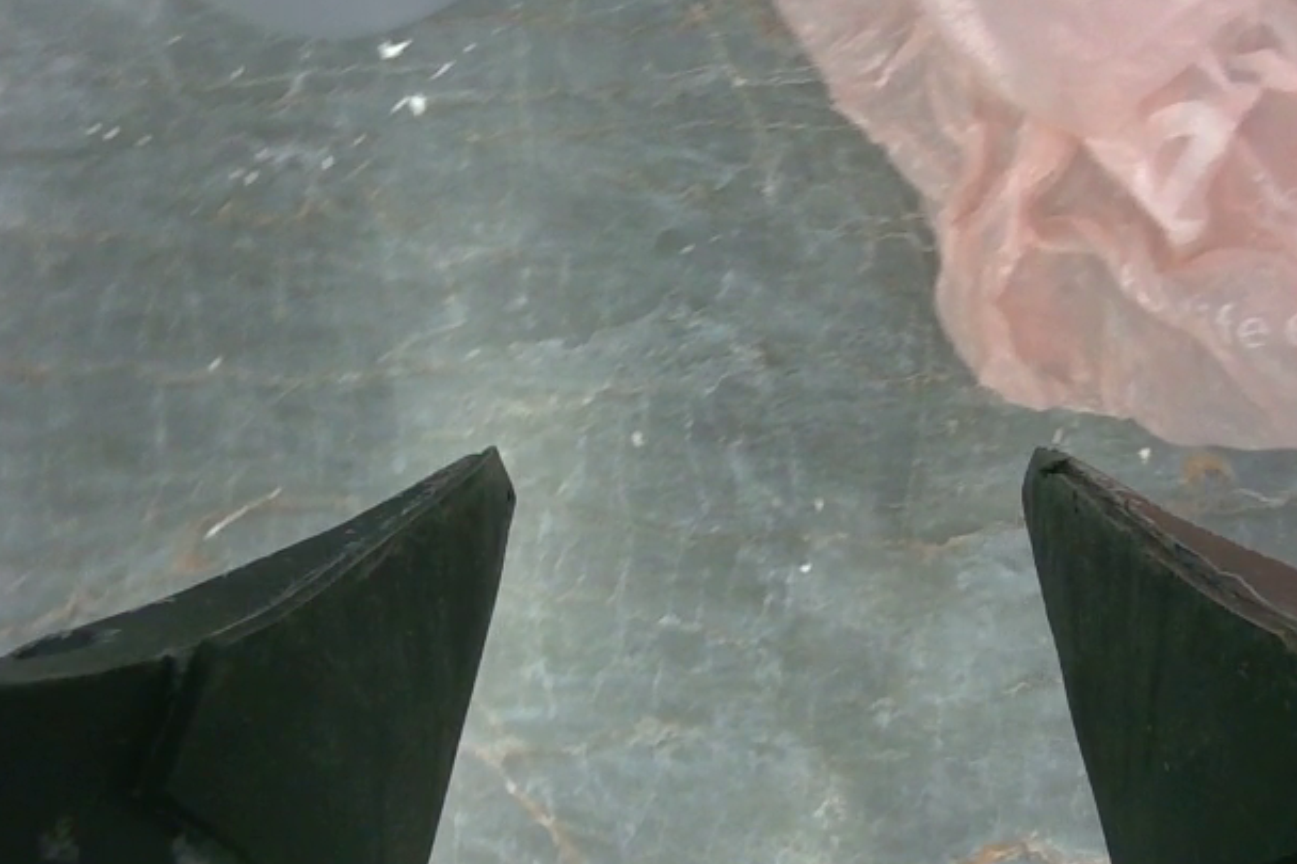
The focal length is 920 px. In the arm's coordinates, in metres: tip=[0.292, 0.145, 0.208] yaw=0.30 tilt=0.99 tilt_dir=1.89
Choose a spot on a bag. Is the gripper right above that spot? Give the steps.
Bag: at (1182, 62)
Going straight down, the gripper lands at: (786, 468)
Error right in the picture ≈ 0.101 m
Error up in the picture ≈ 0.100 m
Picture right, in the arm's axes = (cos(yaw), sin(yaw)) = (cos(0.30), sin(0.30)) = (0.955, 0.296)
Picture up, in the arm's axes = (-sin(yaw), cos(yaw)) = (-0.296, 0.955)
Move = error right * picture right + error up * picture up = 0.101 * (0.955, 0.296) + 0.100 * (-0.296, 0.955) = (0.067, 0.125) m
Goal = tip + move = (0.292, 0.145) + (0.067, 0.125) = (0.359, 0.270) m
Distance to move = sqrt(0.067^2 + 0.125^2) = 0.142 m
Lined up (within 0.02 m)? 0.142 >= 0.02, so no
